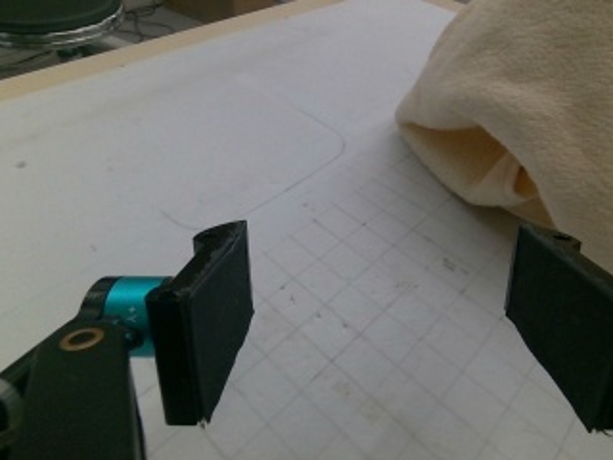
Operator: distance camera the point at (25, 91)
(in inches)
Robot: Approximately 15.4 in.
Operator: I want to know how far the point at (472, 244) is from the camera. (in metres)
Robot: Looks like 0.247 m.
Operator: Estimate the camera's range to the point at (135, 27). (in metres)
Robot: Approximately 2.087 m.
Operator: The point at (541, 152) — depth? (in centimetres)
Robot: 18.8 cm, roughly.
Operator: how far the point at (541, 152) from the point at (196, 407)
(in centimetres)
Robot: That's roughly 18.6 cm.
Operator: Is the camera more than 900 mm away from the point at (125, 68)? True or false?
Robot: false
